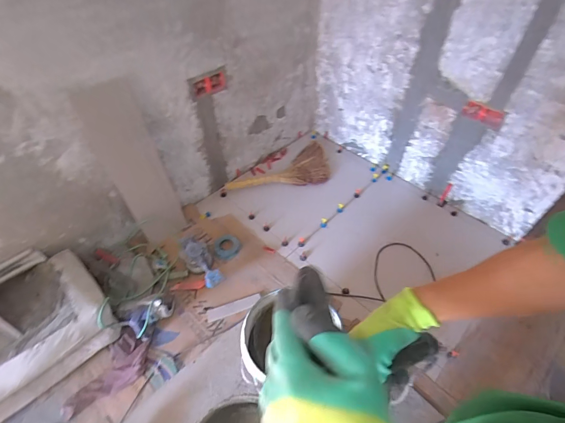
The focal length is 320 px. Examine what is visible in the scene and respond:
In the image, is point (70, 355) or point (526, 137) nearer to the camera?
point (70, 355)

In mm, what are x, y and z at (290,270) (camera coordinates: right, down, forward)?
(38, 275, 1494)

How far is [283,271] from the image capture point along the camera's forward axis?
1.488 metres

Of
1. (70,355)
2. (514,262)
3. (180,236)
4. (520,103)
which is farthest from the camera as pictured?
(180,236)

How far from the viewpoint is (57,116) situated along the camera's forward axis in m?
1.041

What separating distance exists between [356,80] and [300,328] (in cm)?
176.2

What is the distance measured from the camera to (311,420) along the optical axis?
0.213 m

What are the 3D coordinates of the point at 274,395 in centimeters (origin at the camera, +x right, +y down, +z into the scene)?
(-0.6, 13.1, 23.0)

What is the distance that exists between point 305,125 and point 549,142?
1241mm

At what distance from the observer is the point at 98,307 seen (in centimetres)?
111.3

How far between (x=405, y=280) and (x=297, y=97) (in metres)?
1.156

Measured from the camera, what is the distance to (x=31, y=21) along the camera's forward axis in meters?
0.864

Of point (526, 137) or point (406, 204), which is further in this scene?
point (406, 204)

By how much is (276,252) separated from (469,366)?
0.907 meters

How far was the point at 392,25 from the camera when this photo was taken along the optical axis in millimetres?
1440

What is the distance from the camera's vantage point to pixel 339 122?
78.33 inches

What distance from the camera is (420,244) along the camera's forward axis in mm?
1607

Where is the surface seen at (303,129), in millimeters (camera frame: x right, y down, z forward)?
(135, -529, 2079)

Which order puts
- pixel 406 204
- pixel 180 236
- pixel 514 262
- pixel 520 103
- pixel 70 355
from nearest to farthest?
pixel 514 262 < pixel 70 355 < pixel 520 103 < pixel 180 236 < pixel 406 204

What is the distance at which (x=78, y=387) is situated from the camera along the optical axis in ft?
3.728

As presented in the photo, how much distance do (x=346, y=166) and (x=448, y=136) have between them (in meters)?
0.582

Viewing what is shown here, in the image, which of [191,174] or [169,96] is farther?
[191,174]

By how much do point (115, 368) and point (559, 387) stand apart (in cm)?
161.7
